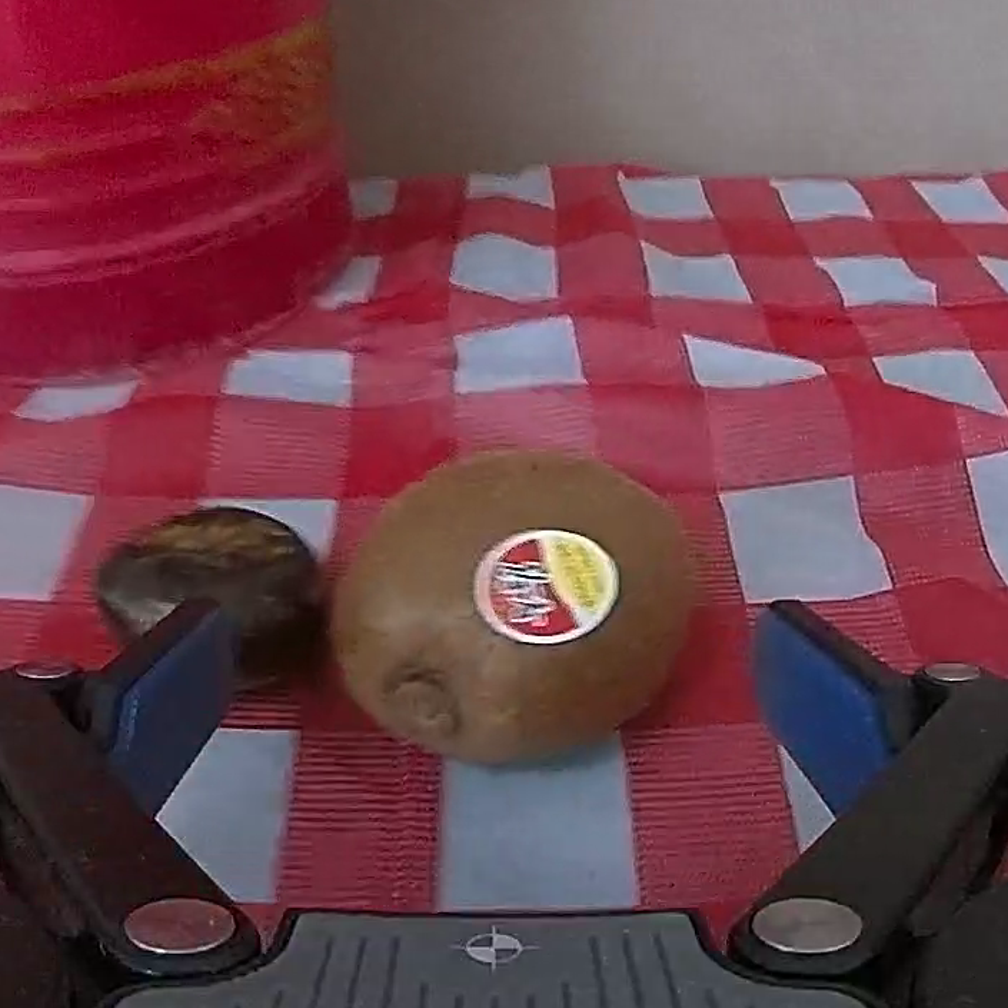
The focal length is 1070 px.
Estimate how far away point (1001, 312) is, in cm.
28.7
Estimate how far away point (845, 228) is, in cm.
33.8
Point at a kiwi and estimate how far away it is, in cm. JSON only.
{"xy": [514, 601], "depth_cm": 14.8}
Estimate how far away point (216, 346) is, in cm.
27.2
